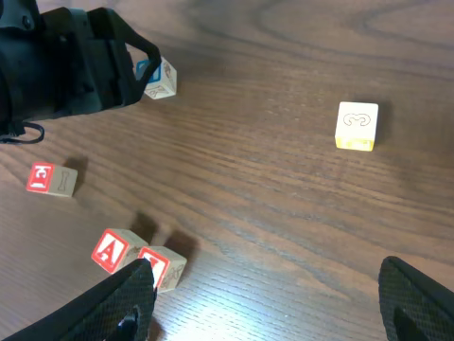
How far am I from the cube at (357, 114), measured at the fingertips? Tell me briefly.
Approximately 181 millimeters.
